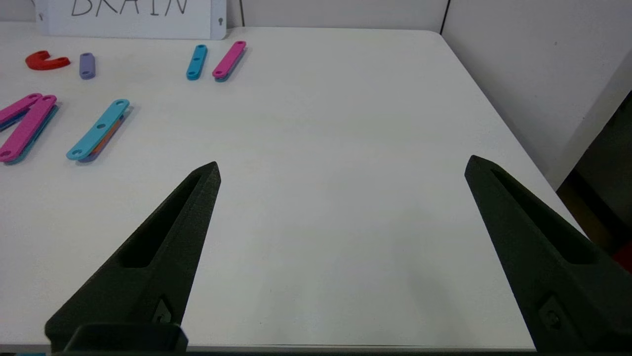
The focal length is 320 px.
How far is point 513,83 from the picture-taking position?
0.435 meters

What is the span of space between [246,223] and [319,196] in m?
0.072

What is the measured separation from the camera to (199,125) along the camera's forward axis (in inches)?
15.27

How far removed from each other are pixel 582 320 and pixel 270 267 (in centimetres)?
20.3

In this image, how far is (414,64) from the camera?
20.78 inches

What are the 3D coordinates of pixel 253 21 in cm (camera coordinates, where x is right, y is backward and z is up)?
(-12.8, -63.4, 31.9)

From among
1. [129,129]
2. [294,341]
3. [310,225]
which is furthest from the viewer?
[129,129]

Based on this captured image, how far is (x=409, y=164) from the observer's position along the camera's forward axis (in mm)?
340

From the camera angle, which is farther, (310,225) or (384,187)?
(384,187)

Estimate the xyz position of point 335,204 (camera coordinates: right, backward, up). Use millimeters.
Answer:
(16, -296, -20)

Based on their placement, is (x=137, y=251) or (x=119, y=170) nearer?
(x=137, y=251)

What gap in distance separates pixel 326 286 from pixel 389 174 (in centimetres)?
14.1

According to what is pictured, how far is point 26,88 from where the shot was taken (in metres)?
0.449

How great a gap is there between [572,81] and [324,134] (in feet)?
0.899

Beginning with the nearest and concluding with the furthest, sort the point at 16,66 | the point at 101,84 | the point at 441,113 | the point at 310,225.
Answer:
the point at 310,225, the point at 441,113, the point at 101,84, the point at 16,66

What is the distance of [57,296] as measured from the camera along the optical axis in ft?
0.744

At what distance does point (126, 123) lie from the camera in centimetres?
39.0

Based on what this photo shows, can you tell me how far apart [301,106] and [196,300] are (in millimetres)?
278

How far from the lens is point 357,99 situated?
44.0 centimetres

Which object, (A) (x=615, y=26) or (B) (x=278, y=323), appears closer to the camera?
(B) (x=278, y=323)

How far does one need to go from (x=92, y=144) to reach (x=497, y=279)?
405 mm

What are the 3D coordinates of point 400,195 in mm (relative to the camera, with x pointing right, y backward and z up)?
(78, -306, -13)

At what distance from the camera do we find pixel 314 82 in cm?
47.4
